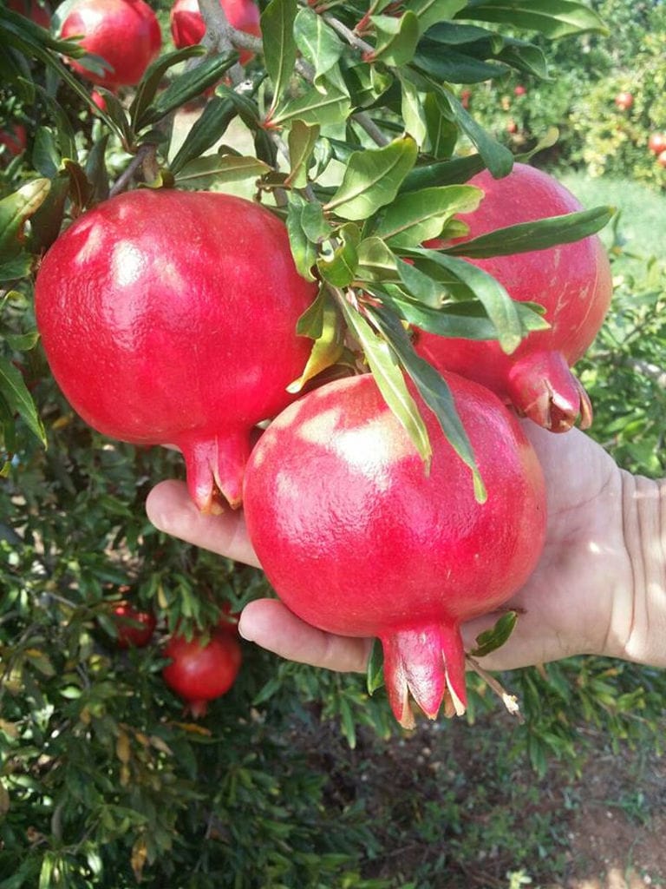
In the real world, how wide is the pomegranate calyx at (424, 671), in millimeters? 28 millimeters
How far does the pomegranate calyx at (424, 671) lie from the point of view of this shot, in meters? 0.448 meters
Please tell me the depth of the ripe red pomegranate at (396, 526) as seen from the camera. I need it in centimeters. 42.4 centimeters
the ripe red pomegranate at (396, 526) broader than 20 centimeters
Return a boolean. false
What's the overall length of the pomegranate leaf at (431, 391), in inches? 2.7 inches
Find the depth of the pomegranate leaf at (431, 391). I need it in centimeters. 40.5 centimeters
